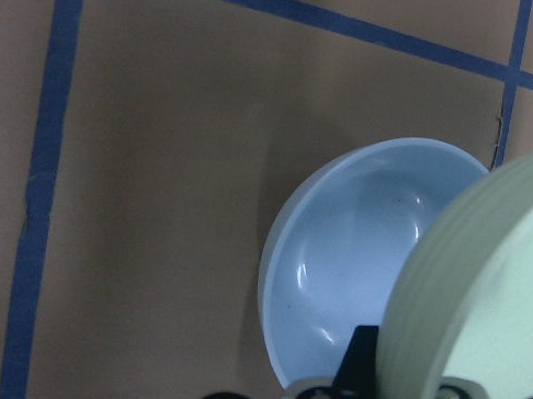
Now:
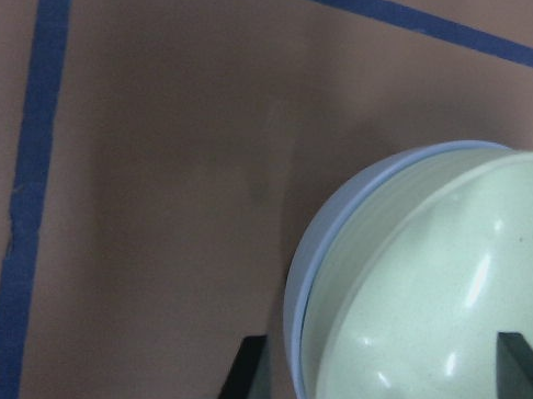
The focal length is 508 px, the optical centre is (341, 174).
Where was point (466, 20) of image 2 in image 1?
[421, 34]
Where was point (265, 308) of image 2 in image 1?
[246, 285]
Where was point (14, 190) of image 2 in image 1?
[30, 178]
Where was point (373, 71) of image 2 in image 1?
[339, 78]
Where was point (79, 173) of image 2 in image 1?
[85, 165]
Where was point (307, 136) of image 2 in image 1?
[282, 134]
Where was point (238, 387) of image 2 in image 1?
on the gripper
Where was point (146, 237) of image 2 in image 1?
[142, 221]
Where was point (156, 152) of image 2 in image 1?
[150, 148]
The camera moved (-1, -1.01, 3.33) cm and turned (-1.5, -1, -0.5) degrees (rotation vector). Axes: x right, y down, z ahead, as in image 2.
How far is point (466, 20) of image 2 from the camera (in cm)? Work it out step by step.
Same point in image 1: (421, 34)
Lens distortion: small
With the camera's turn undone = (421, 34) rotated by (1.5, 1, 0.5) degrees = (432, 20)
Disparity in x = 432 - 466 = -34 px
Pixels from centre = 432 - 341 = 91 px
Depth = (focal length · move right - pixels from centre · move ahead) / disparity = (508 · (-1) - 91 · 3.33) / (-34) = (-508 - 303.03) / (-34) = -811.03 / (-34) = 23.9 cm
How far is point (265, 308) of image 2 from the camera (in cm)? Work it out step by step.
Same point in image 1: (246, 285)
Lens distortion: small
With the camera's turn undone = (246, 285) rotated by (1.5, 1, 0.5) degrees = (255, 270)
Disparity in y = 270 - 308 = -38 px
Pixels from centre = 270 - 174 = 96 px
Depth = (focal length · move down - pixels from centre · move ahead) / disparity = (508 · (-1.01) - 96 · 3.33) / (-38) = (-513.08 - 319.68) / (-38) = -832.76 / (-38) = 21.9 cm
